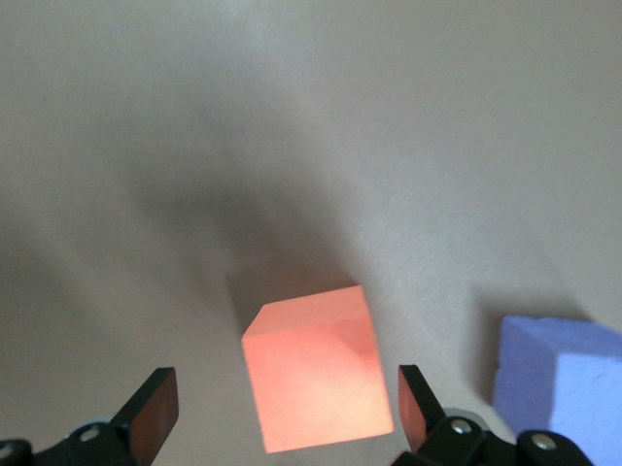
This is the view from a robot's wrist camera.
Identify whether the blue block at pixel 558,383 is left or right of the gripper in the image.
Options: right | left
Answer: right
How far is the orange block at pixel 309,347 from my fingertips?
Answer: 1.5 cm
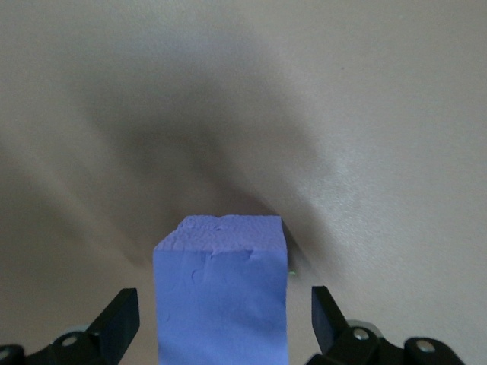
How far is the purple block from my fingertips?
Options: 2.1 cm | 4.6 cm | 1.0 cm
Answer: 4.6 cm
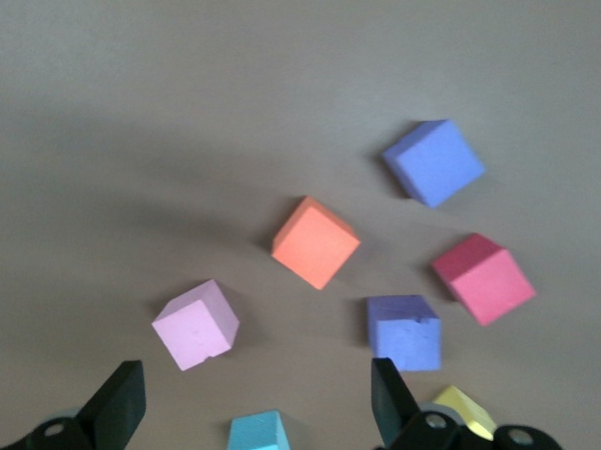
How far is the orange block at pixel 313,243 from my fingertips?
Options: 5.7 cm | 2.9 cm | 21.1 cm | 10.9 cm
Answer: 21.1 cm
